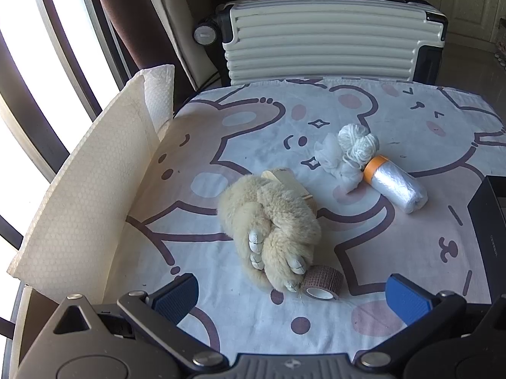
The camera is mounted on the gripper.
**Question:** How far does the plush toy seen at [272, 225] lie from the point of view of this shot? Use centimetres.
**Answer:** Approximately 28.8 centimetres

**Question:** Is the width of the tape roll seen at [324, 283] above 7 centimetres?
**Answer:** No

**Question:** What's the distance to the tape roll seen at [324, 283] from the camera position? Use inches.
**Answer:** Approximately 11.0 inches

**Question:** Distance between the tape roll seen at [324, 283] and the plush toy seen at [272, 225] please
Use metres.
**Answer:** Approximately 0.079 metres

